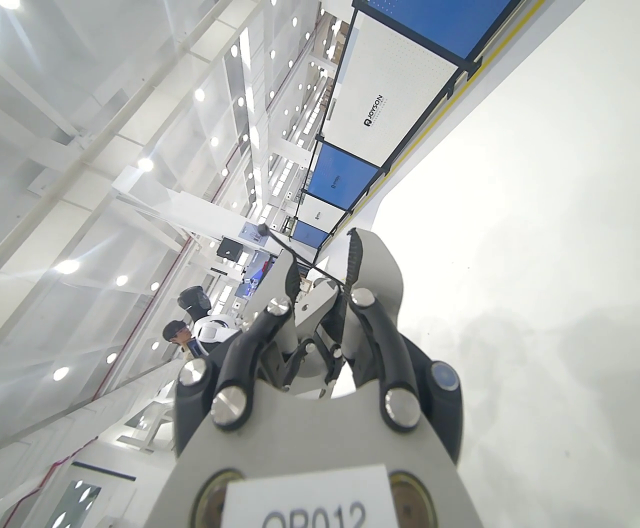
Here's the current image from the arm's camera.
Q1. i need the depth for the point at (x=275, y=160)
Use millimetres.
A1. ~6778 mm

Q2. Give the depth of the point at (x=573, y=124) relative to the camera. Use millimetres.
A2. ~205 mm

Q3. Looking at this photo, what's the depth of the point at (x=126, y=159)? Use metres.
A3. ~4.150 m

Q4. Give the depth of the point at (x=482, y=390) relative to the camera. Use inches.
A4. ~7.4 in

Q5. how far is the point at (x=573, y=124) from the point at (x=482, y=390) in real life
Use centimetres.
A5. ~25.1 cm

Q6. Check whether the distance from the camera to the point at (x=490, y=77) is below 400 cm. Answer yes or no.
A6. yes

